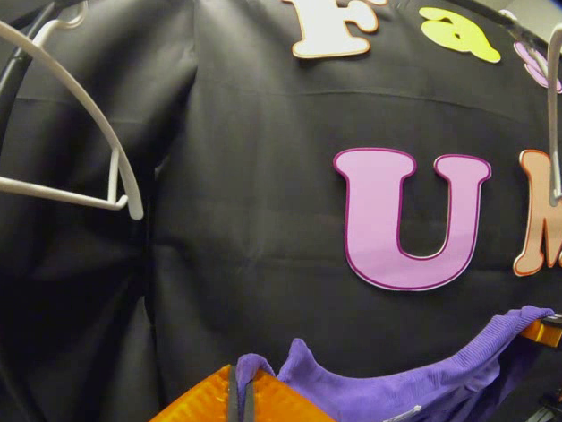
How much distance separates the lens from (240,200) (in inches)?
18.05

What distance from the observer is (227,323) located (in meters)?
0.43

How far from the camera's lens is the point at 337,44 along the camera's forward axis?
497 mm

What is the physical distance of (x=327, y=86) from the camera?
1.630ft

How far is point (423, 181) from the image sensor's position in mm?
467

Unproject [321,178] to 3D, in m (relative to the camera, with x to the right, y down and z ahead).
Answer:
(0.070, -0.063, 0.483)

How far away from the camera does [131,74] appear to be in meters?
0.35

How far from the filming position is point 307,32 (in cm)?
51.1

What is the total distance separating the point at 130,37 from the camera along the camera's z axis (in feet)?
1.10

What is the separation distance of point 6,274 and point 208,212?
1.033 feet

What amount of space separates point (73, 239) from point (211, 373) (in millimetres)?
338

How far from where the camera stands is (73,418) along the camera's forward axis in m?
0.21

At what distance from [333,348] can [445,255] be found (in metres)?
0.27

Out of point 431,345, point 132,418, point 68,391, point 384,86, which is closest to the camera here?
point 68,391

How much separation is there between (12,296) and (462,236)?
0.66 m

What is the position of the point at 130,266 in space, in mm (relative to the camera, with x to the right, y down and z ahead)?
(-230, 95, 387)

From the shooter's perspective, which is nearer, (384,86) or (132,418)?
(132,418)

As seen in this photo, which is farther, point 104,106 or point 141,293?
point 141,293

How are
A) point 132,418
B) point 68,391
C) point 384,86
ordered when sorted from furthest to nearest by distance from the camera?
point 384,86 > point 132,418 > point 68,391

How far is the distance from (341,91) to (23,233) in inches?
21.58

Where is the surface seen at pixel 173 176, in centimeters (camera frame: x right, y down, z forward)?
(-17.5, -6.6, 44.4)

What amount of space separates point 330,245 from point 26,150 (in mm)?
448

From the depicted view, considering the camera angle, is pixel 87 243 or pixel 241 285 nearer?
pixel 87 243
